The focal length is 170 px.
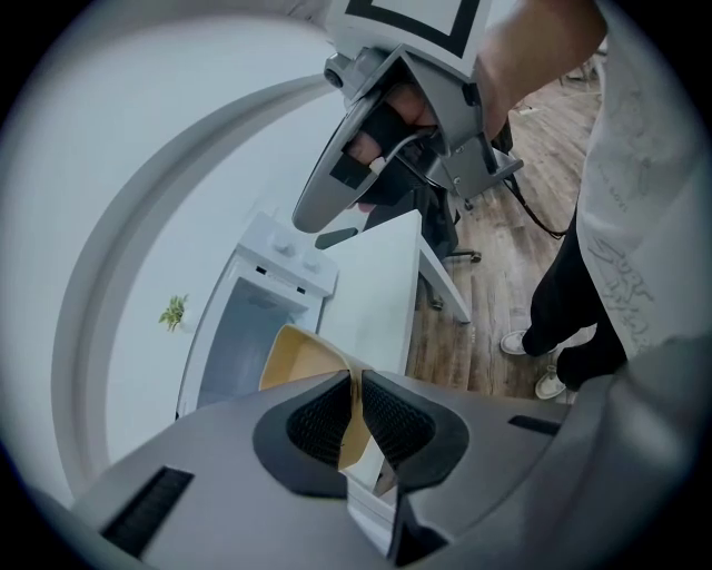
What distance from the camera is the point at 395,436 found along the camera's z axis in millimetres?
67

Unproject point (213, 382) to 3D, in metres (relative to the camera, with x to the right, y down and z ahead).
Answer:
(-0.426, 0.289, 0.373)

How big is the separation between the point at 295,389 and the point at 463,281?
3.486 feet

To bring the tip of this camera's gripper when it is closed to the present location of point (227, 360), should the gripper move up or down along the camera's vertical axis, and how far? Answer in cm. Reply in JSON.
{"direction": "down", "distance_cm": 17.9}

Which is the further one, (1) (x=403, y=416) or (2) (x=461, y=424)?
(1) (x=403, y=416)

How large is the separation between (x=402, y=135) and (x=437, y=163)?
0.04 m

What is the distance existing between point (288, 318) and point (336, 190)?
1.370 ft

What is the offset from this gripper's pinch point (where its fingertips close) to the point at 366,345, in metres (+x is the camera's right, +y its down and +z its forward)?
(0.013, 0.055, 0.185)

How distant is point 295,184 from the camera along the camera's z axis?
2.713 feet

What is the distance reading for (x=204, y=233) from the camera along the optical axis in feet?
1.68

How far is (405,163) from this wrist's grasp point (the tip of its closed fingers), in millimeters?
166

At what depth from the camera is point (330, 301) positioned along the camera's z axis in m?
0.43

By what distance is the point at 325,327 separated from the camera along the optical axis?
40.1cm

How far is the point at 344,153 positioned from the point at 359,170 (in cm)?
1.4

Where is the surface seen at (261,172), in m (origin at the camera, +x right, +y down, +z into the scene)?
(-0.472, -0.581, 0.693)

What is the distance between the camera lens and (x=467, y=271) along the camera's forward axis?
895 millimetres

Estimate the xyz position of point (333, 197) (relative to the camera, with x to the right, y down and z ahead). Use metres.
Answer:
(-0.014, -0.058, 0.102)

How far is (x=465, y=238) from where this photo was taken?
0.98 m

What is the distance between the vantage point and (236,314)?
47.6 cm

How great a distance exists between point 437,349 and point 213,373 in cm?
100.8

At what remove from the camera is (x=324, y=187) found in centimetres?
9.6

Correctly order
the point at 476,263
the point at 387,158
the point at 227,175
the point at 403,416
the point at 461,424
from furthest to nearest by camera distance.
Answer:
the point at 476,263
the point at 227,175
the point at 387,158
the point at 403,416
the point at 461,424

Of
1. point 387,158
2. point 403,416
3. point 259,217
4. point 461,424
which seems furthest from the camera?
point 259,217

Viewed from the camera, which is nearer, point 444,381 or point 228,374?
point 228,374

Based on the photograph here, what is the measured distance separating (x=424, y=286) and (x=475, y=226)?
1.820ft

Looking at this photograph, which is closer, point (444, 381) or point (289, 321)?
point (289, 321)

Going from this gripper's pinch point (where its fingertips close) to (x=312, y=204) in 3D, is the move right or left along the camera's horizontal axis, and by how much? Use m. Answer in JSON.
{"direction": "left", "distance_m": 0.038}
